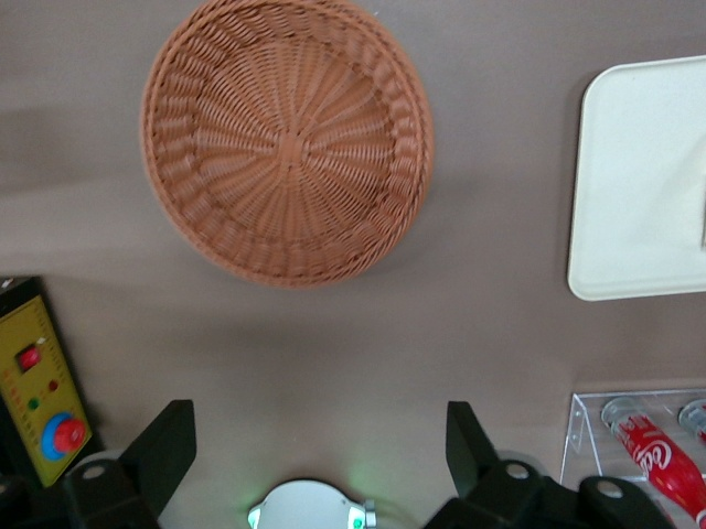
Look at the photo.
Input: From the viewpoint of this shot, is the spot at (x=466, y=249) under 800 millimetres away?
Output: Yes
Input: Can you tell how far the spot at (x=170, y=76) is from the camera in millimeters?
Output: 408
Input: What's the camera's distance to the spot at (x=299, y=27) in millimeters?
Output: 409
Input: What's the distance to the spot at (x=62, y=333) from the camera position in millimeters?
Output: 576
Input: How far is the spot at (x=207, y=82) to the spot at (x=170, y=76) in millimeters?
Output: 41
